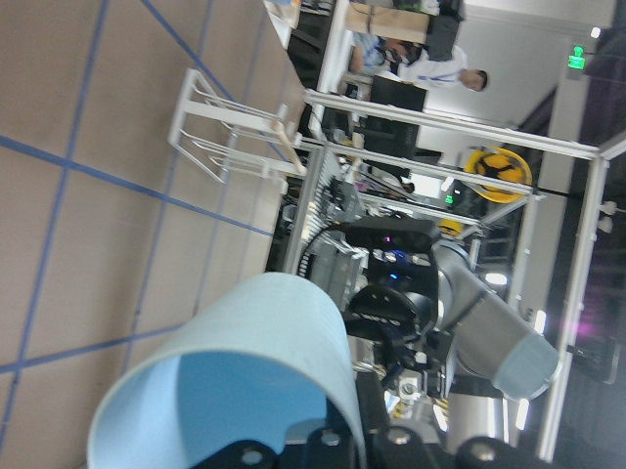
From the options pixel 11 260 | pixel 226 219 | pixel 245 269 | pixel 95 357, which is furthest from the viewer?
pixel 245 269

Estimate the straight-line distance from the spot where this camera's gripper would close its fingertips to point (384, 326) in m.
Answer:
0.20

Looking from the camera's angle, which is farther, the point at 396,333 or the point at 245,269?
the point at 245,269

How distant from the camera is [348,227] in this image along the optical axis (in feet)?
1.38

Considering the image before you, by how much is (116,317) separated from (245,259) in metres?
0.57

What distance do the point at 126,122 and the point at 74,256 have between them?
0.630 feet

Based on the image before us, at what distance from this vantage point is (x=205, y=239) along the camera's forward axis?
3.184ft

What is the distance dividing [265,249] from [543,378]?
3.486 ft

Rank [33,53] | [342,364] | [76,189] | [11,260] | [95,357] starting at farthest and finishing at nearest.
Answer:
[95,357], [76,189], [11,260], [33,53], [342,364]

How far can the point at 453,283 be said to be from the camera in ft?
1.59

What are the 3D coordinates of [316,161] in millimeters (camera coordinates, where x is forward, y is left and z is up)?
(1935, 4, 308)

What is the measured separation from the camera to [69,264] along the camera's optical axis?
1.888ft

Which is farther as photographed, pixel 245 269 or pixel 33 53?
pixel 245 269

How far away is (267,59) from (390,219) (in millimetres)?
789

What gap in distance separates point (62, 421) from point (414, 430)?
678 mm

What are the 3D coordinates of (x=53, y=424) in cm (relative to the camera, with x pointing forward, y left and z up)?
(61.5, 36.1, -26.1)

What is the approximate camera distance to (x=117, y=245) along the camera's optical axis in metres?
0.67

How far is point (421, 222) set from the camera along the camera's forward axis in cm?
40.6

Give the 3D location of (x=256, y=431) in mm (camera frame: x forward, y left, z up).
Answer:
(184, 25, -80)

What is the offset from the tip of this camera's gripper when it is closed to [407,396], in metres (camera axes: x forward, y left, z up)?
(0.147, -0.049, -0.052)

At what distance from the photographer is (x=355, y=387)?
0.14m

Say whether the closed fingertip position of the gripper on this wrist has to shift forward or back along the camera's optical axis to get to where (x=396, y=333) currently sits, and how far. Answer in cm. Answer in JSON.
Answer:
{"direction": "forward", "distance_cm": 19.1}

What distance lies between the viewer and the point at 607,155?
1.19 m

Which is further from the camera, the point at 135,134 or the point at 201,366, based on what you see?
the point at 135,134

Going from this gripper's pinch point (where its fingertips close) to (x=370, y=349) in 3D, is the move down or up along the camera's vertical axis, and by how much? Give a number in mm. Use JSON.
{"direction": "down", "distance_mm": 32}

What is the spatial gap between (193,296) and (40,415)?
0.41 m

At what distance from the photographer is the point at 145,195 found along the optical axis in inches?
27.69
